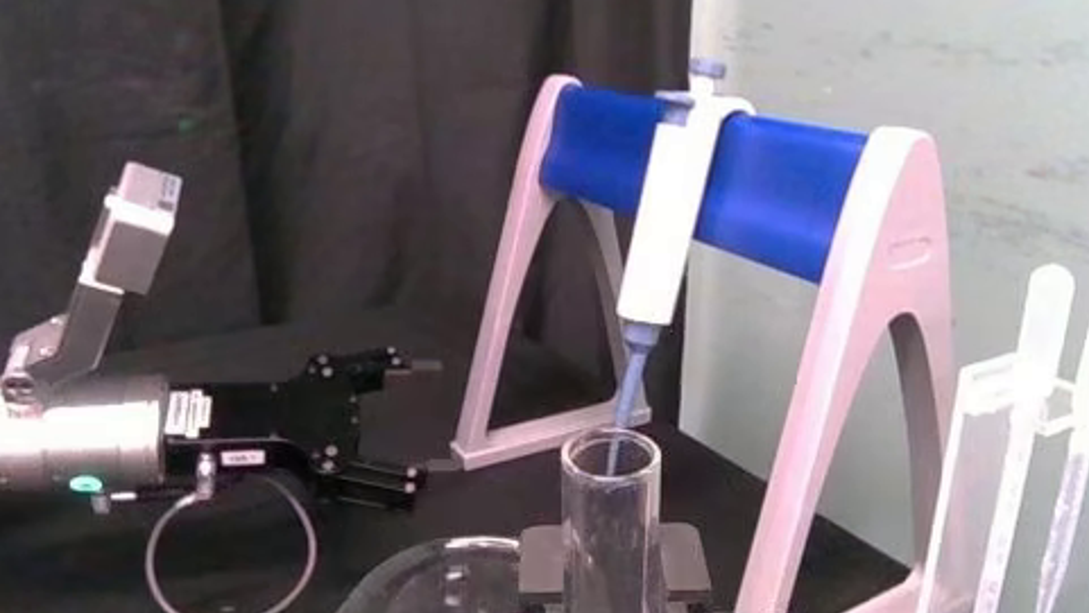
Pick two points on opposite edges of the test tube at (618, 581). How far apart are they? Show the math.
Physical size ≈ 1.5 cm
Opposite edges: (564, 581), (659, 581)
Apparent size = 659 − 564 = 95 px
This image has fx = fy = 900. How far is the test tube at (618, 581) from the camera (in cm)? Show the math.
Depth = focal length × physical size ÷ apparent size = 900 × 1.5 ÷ 95 = 14.2 cm
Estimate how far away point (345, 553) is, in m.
0.547
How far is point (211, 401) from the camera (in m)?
0.469
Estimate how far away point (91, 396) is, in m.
0.435
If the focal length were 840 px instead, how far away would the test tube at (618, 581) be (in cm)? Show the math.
Depth = focal length × physical size ÷ apparent size = 840 × 1.5 ÷ 95 = 13.3 cm
